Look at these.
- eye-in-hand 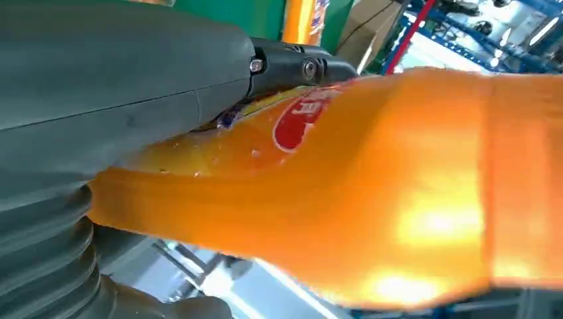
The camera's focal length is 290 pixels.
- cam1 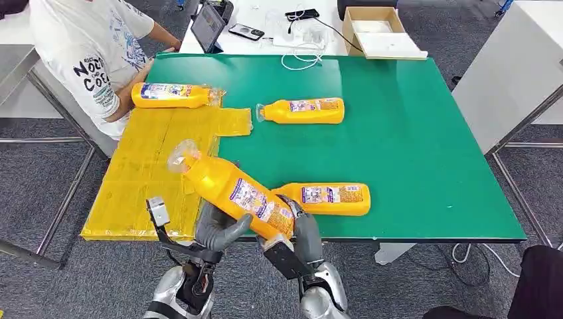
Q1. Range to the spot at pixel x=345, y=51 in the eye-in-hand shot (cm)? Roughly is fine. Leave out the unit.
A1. 88

